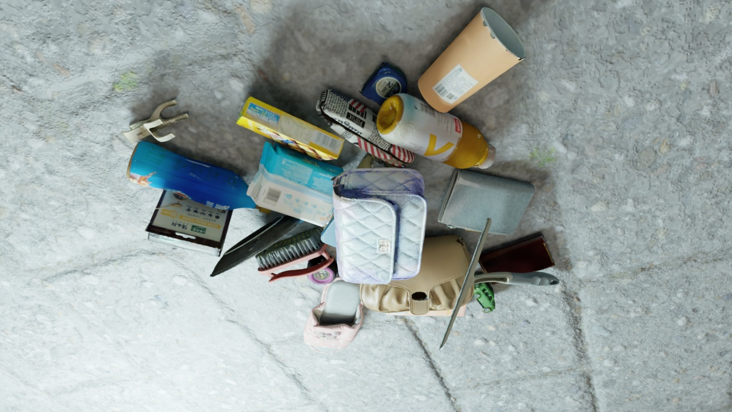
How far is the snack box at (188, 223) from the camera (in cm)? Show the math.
Opposite edges: (152, 214), (226, 234)
True size ≈ 12.1 cm
Size in pixels = √((226 − 152)² + (234 − 214)²) = 77 px
Focal length ≈ 520 px
Distance from the camera = focal length × true size ÷ size in pixels = 520 × 12.1 ÷ 77 = 81.7 cm
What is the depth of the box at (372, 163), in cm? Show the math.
Opposite edges: (378, 159), (323, 242)
True size ≈ 16.1 cm
Size in pixels = √((378 − 323)² + (242 − 159)²) = 100 px
Distance from the camera = focal length × true size ÷ size in pixels = 520 × 16.1 ÷ 100 = 83.7 cm
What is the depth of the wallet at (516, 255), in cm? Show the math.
Opposite edges: (480, 269), (547, 246)
True size ≈ 12.8 cm
Size in pixels = √((547 − 480)² + (269 − 246)²) = 71 px
Distance from the camera = focal length × true size ÷ size in pixels = 520 × 12.8 ÷ 71 = 93.7 cm
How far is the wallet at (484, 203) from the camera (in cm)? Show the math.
Opposite edges: (445, 195), (525, 211)
True size ≈ 13.1 cm
Size in pixels = √((525 − 445)² + (211 − 195)²) = 82 px
Distance from the camera = focal length × true size ÷ size in pixels = 520 × 13.1 ÷ 82 = 83.1 cm
